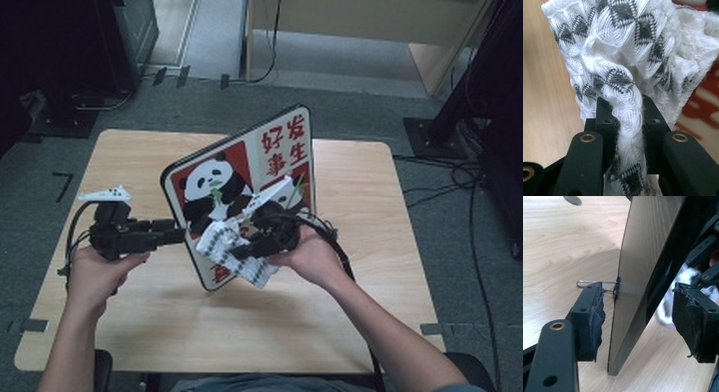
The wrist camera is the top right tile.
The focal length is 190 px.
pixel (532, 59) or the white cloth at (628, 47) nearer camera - the white cloth at (628, 47)
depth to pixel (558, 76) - 27.5cm
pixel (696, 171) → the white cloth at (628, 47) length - 5.3cm
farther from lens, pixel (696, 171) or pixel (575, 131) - pixel (575, 131)
